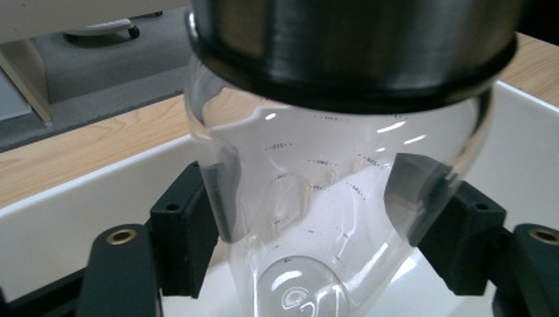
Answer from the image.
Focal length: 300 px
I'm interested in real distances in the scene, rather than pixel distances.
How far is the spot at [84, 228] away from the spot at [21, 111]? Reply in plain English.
Best guess: 150.1 centimeters.

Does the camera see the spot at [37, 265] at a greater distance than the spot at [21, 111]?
no

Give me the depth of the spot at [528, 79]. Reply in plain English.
It's 32.6 centimeters away.

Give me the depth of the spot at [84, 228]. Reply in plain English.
Roughly 11.5 centimeters from the viewpoint.

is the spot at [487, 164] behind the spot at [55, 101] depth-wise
no

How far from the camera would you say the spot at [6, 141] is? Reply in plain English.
113.5 centimeters from the camera.

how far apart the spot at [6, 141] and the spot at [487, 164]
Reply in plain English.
Best guess: 152.2 centimeters.

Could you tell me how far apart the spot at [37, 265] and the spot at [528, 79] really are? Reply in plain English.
They're about 44.3 centimeters apart.

